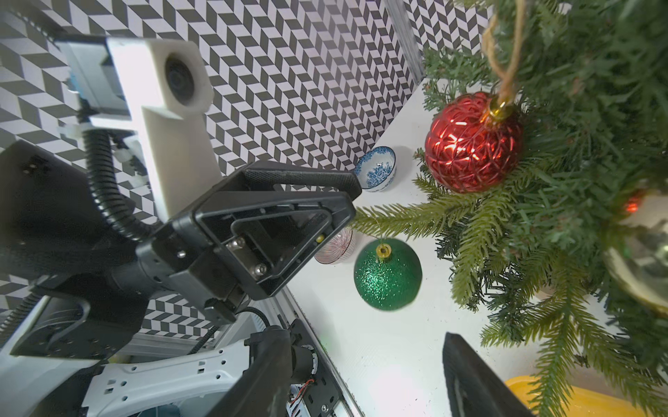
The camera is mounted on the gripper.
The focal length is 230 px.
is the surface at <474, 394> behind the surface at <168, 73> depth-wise no
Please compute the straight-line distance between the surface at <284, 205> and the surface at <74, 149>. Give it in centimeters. 52.5 cm
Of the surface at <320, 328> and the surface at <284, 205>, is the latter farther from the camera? no
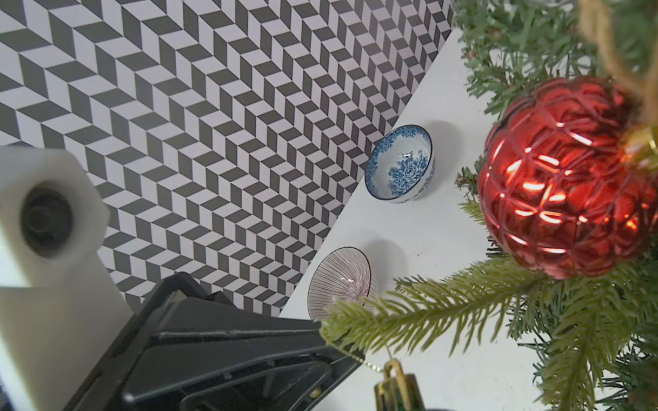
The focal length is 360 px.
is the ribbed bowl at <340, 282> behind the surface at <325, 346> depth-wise yes
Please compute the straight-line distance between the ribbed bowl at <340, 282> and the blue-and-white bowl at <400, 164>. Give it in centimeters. 21.6 cm
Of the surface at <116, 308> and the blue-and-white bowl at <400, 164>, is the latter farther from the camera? yes
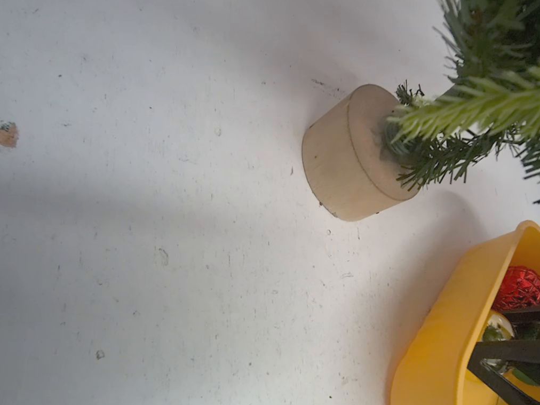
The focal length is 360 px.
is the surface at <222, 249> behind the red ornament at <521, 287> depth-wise no
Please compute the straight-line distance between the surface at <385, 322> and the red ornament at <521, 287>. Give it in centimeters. 15.4 cm
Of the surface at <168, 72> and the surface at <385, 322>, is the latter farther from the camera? yes
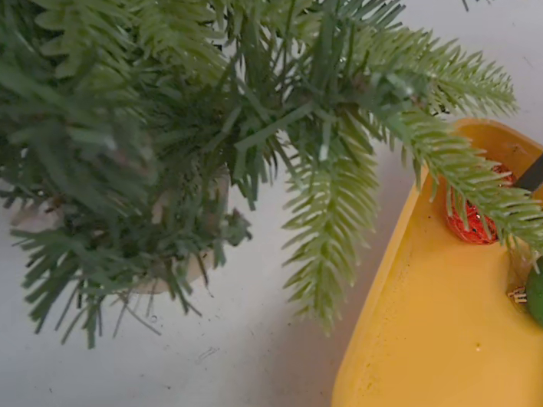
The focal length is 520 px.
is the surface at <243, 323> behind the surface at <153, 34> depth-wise yes
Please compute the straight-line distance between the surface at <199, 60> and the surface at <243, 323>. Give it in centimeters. 20.9 cm
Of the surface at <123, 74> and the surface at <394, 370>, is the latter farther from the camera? yes
